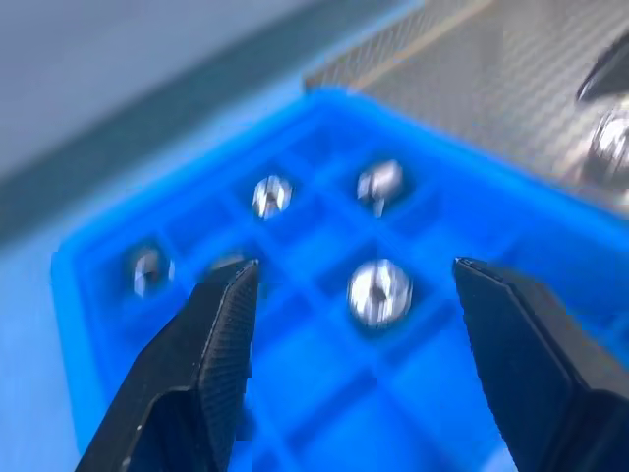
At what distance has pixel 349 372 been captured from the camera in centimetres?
17.6

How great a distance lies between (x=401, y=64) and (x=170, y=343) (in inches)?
16.67

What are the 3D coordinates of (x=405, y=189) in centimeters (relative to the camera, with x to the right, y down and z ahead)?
(5.7, -3.2, 24.8)

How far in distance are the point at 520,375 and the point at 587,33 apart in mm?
424

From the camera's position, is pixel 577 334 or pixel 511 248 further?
pixel 511 248

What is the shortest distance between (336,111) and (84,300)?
0.203 m

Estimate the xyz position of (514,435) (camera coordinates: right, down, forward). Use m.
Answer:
(0.037, 0.037, 0.071)

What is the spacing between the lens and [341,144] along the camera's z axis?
287mm

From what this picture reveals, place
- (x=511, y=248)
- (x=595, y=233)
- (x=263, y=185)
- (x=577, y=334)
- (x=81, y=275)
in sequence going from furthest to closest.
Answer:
(x=263, y=185) → (x=81, y=275) → (x=511, y=248) → (x=595, y=233) → (x=577, y=334)

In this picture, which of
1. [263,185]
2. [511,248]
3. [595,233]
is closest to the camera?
[595,233]

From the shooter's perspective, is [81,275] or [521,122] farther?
[521,122]

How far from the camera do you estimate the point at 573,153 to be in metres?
0.272

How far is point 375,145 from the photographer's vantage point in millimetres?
257

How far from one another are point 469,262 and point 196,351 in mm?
67

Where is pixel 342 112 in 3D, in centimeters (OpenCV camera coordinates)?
(1.9, -9.0, 27.3)

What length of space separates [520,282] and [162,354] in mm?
68

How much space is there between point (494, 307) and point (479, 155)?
0.151 meters

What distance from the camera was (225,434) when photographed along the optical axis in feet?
0.228

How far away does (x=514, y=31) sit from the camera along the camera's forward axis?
39.5 centimetres

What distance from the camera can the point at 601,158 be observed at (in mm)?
246

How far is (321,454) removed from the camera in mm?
169

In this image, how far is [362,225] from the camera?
0.760 ft

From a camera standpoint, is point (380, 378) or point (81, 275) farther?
point (81, 275)
